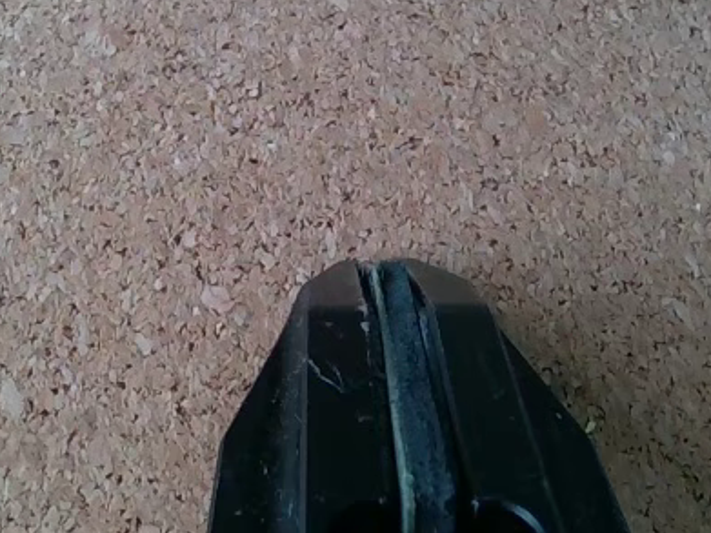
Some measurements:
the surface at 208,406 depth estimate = 10.2 cm
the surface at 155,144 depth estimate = 11.6 cm
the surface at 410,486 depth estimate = 6.2 cm
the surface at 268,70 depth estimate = 12.0 cm
